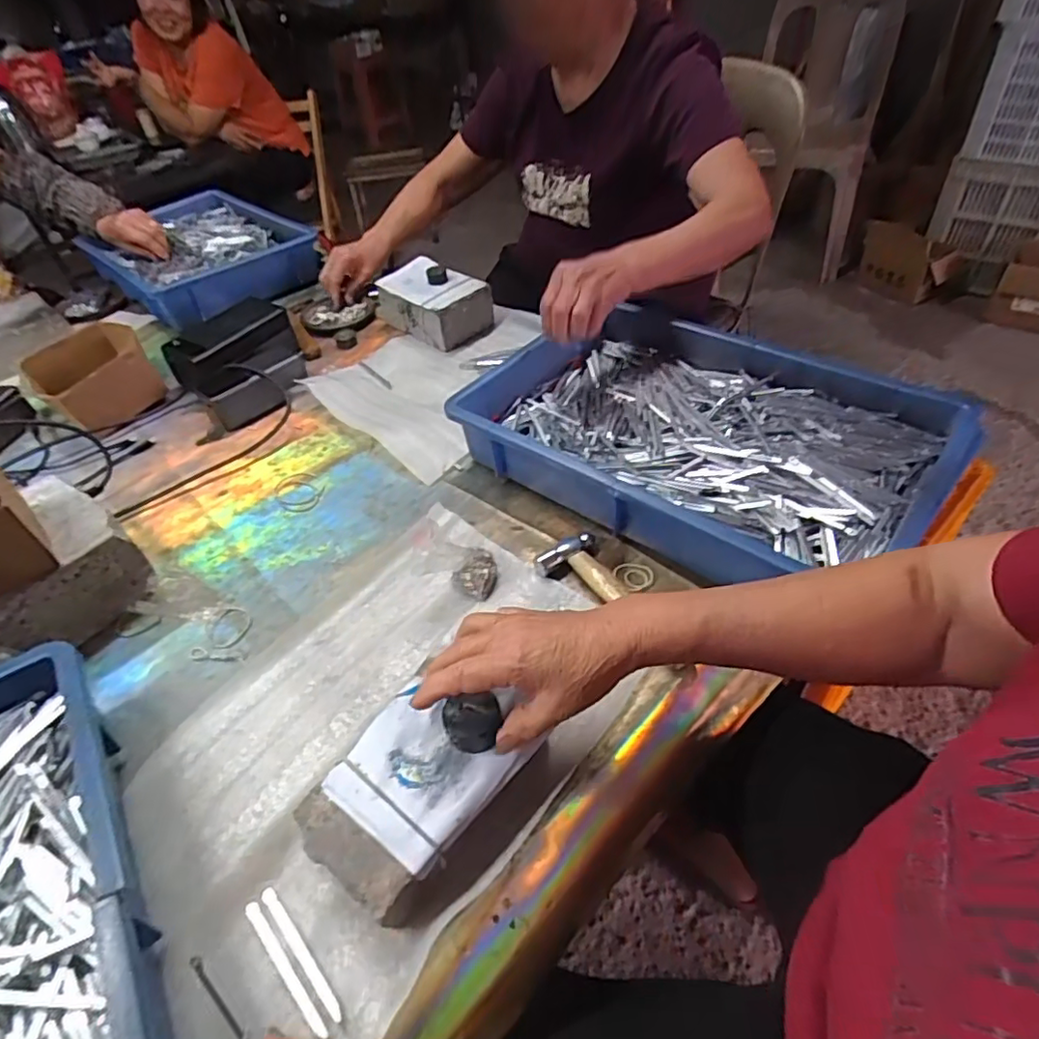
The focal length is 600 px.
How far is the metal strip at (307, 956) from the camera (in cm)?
35.7
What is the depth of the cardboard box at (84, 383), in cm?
79.9
